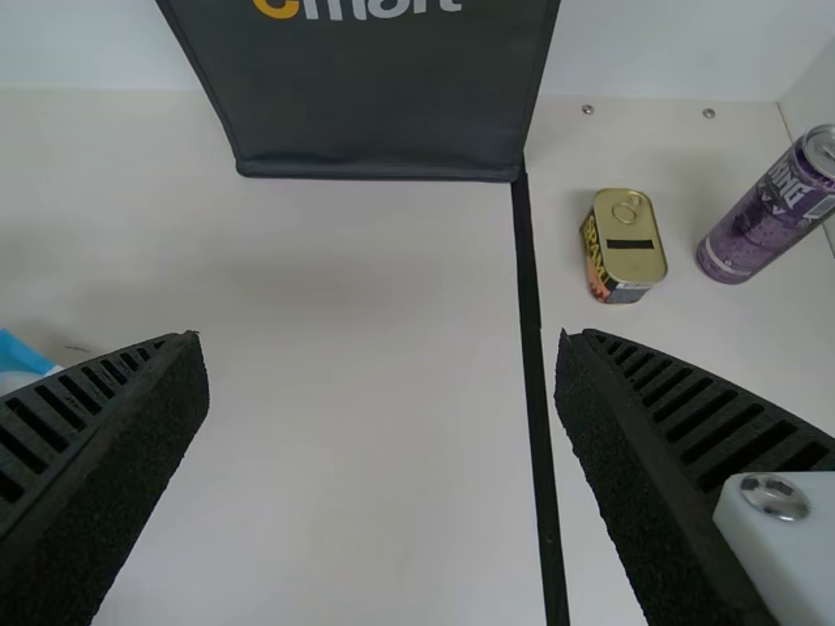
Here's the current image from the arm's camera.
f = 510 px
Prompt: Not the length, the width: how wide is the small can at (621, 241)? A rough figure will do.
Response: around 7 centimetres

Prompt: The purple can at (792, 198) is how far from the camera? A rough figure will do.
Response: around 39 centimetres

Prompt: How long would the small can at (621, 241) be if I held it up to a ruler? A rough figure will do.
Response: around 11 centimetres

